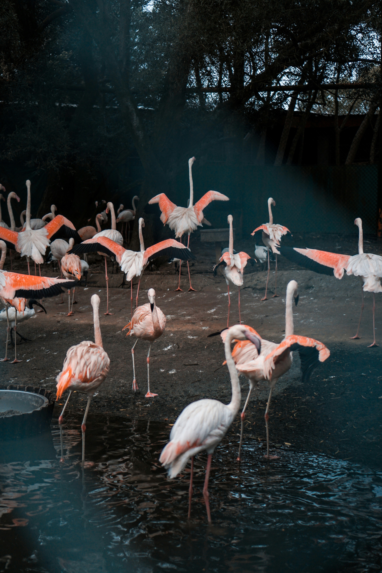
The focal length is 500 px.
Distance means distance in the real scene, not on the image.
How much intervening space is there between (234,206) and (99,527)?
8228mm

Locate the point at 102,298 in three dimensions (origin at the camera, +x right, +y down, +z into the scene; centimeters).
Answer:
(-140, 19, 793)

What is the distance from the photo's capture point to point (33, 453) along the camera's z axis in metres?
3.67

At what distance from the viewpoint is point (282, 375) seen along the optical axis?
4742mm

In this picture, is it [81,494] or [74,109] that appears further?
[74,109]

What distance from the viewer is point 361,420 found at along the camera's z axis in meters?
3.91

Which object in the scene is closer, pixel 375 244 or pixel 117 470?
pixel 117 470

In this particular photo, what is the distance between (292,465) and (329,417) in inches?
29.2

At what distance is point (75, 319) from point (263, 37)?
5018 millimetres

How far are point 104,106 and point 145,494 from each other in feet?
33.5

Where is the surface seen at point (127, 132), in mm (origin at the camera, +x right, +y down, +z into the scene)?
(-1354, -3285, 10664)

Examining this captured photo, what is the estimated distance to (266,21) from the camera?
7039 millimetres

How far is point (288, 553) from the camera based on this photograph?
258 centimetres

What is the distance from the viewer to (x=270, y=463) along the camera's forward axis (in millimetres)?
3453

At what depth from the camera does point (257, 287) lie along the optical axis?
775 centimetres

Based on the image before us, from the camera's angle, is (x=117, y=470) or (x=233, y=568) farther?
(x=117, y=470)

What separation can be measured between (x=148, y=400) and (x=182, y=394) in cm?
33

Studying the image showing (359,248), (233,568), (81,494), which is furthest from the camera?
(359,248)

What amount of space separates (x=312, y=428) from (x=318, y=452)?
0.32 metres

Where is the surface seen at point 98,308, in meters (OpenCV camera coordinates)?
(-1.24, 0.30, 6.72)

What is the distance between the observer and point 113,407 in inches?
180

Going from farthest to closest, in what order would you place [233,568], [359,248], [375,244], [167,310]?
1. [375,244]
2. [167,310]
3. [359,248]
4. [233,568]

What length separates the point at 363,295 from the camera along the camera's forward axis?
584cm
